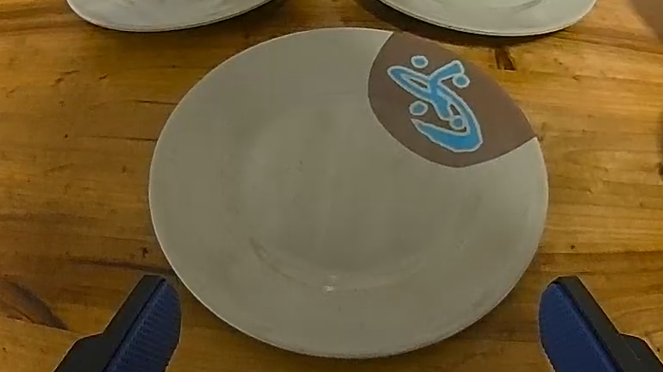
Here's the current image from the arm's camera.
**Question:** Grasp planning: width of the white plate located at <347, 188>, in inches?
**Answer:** 6in.

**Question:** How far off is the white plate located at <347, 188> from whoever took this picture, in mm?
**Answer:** 202mm.

